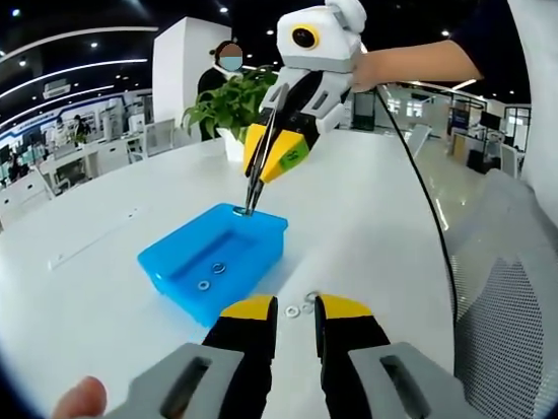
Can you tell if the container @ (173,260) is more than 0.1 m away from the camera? Yes.
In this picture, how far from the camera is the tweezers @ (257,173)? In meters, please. 0.182
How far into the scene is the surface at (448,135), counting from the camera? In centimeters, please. 412.9
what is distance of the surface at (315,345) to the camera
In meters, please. 0.175
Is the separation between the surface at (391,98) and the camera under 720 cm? Yes.
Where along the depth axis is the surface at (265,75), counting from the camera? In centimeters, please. 63.0
